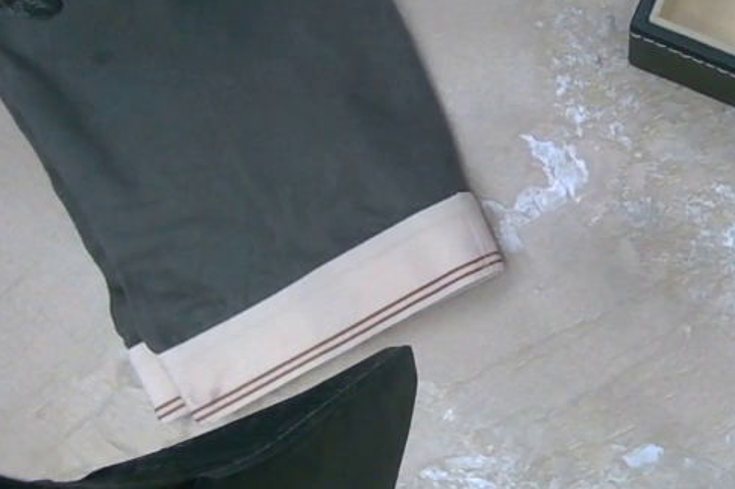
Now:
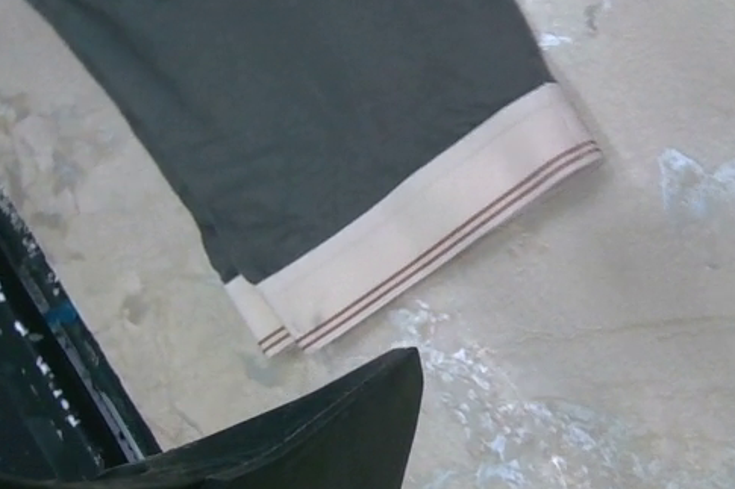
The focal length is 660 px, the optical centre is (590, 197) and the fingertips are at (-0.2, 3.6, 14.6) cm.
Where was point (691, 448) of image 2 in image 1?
[580, 457]
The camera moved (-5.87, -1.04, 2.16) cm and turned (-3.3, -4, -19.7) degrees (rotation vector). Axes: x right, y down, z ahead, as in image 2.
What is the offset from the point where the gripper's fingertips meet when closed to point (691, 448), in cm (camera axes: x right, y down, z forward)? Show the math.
Match in image 1: (580, 457)
Lens distortion: small
Corrected for the turn = (580, 457) rotated by (3.3, 4, 19.7) degrees = (546, 404)
Parallax in x = 546 - 691 = -145 px
Pixels from centre = 546 - 590 = -44 px
Depth = (focal length * move right - pixels from centre * move ahead) / parallax = (660 * (-5.87) - (-44) * 2.16) / (-145) = (-3874.2 - (-95.04)) / (-145) = -3779.16 / (-145) = 26.1 cm
Right of the camera = (x - centre x) * depth / focal length = (691 - 590) * 26.1 / 660 = 4.0 cm
Down from the camera = (y - centre y) * depth / focal length = (448 - 197) * 26.1 / 660 = 9.9 cm
Offset = (right, down, depth) - fingertips = (4.0, 9.9, 26.1) - (-0.2, 3.6, 14.6) = (4.2, 6.3, 11.5) cm
Would closing now pinch that exact spot? no
